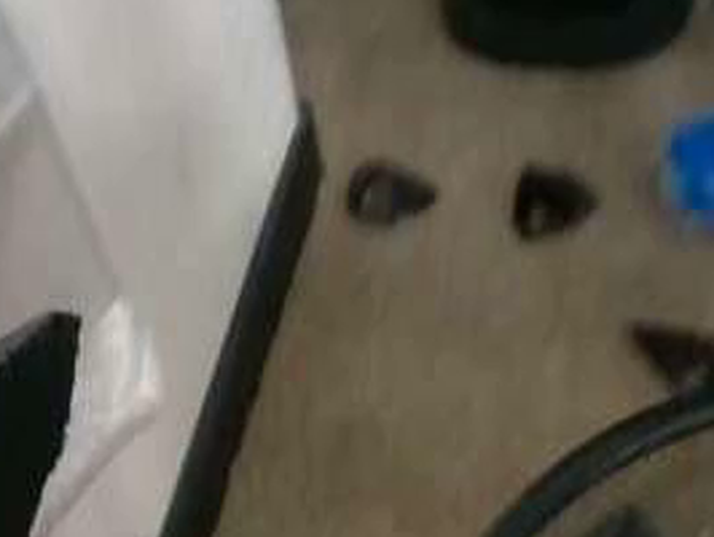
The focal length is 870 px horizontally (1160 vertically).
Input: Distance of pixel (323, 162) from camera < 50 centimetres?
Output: nope
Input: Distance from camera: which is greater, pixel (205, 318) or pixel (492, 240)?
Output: Pixel (492, 240), by depth.
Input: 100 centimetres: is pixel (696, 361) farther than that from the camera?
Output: nope
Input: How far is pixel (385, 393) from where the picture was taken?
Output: Estimated at 58.8 centimetres.
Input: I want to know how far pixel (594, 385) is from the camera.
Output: The camera is 57.2 centimetres from pixel (594, 385).
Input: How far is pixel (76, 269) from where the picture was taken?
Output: I'd say 28.6 centimetres.
